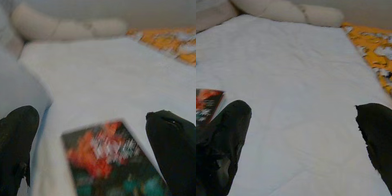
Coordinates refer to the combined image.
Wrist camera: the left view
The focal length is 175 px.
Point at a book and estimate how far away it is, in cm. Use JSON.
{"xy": [111, 167], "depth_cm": 31.1}
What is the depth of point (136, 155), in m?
0.330
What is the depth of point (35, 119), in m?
0.098
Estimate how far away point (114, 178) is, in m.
0.292
